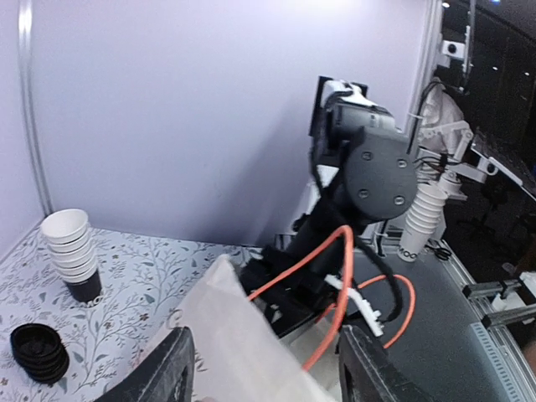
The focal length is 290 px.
Input: How far away does the white paper bag at (244, 364) sit from the point where this was shot?
Output: The camera is separated from the white paper bag at (244, 364) by 18.7 centimetres.
Input: To get the white paper bag at (244, 364) straight ahead of the gripper, up or down in its camera view?
Output: Seen from the hand camera, aiming at the white paper bag at (244, 364) calls for a shift down.
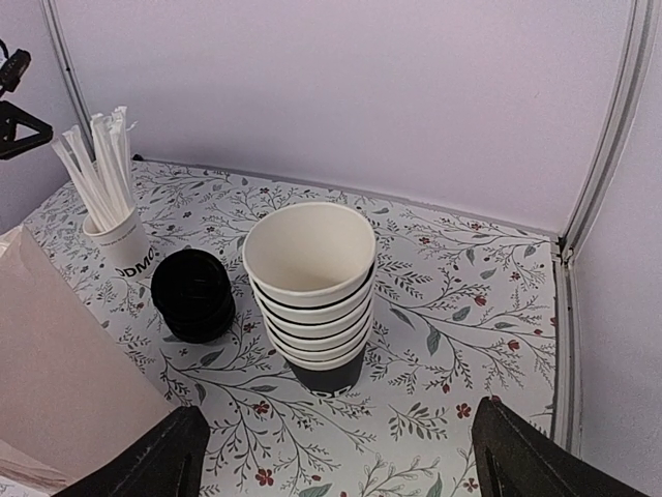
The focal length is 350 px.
Input: How far away does the paper bag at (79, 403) sit from the point where this was shot?
Output: The camera is separated from the paper bag by 16.9 centimetres.
Input: To get the paper bag straight ahead of the gripper, up or down in its camera view?
Output: Seen from the hand camera, aiming at the paper bag calls for a shift down.
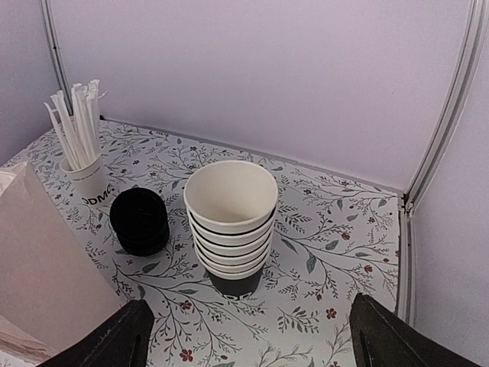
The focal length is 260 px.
Input: How far away does the paper bag at (56, 297) sit from the point where this was shot?
Output: The camera is separated from the paper bag at (56, 297) by 16.7 centimetres.
Input: To get the paper bag at (56, 297) straight ahead of the gripper, up or down in its camera view?
Output: Seen from the hand camera, aiming at the paper bag at (56, 297) calls for a shift down.
